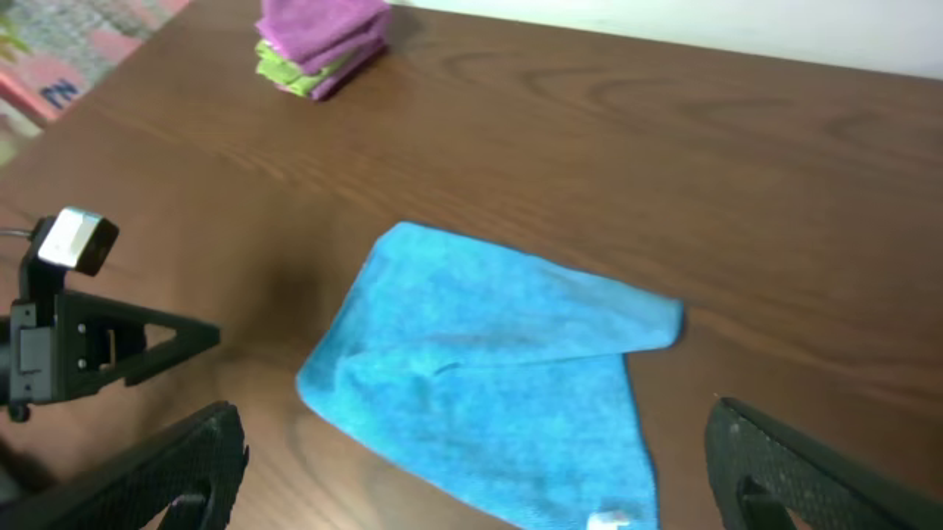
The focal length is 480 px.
Can you tell me the distance from the gripper's fingers to the cloth at 463,370 (centimetres)? Leave out the unit. -> 32.6
